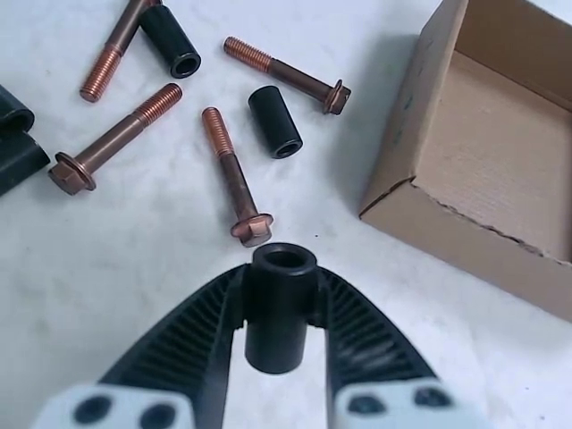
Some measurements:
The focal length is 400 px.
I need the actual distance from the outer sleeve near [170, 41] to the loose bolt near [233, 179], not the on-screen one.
3.0 in.
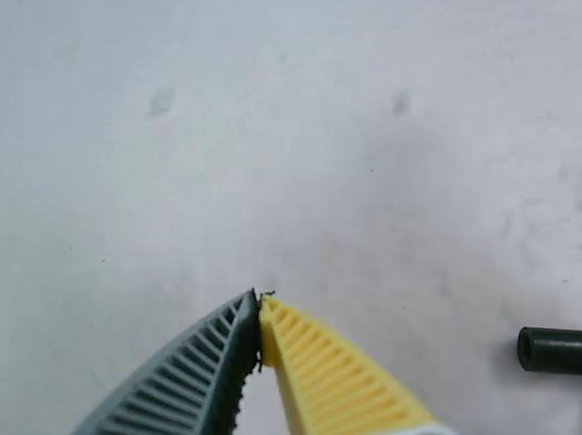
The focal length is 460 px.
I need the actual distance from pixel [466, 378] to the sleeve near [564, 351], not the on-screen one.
1.5 in.
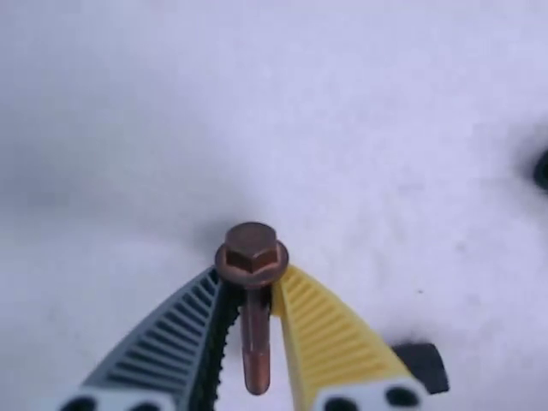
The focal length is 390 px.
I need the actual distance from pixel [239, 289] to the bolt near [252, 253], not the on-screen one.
0.6 in.
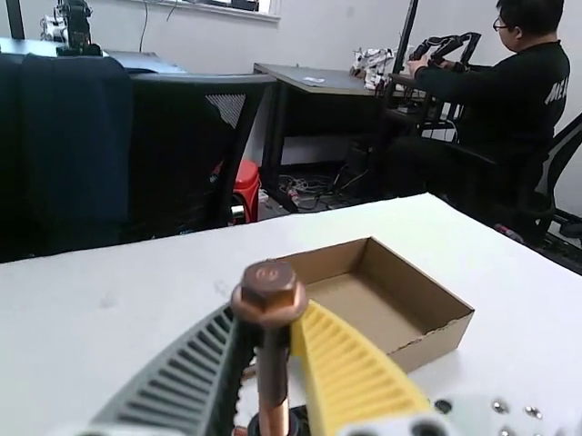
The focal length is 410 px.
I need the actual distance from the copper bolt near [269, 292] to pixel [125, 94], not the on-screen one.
18.5 in.
